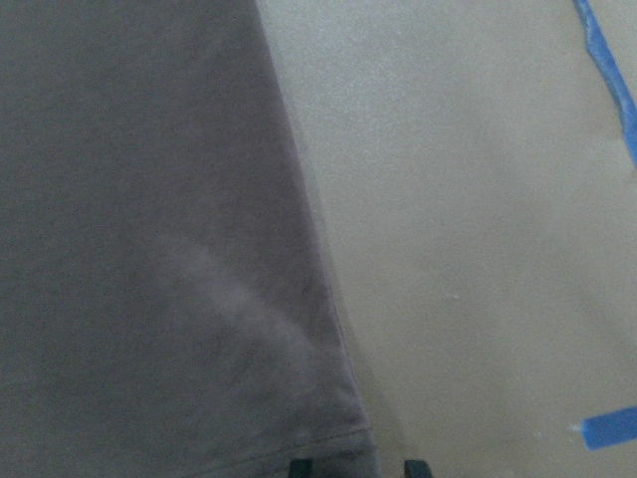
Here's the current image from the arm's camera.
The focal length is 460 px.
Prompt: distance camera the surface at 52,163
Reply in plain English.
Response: The depth is 188 mm.

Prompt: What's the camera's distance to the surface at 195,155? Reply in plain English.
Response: Looks like 187 mm.

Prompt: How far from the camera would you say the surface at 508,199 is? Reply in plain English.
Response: Approximately 178 mm.

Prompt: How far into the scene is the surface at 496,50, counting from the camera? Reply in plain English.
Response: Somewhere near 194 mm.

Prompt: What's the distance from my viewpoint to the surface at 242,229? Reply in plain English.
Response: 179 mm from the camera.

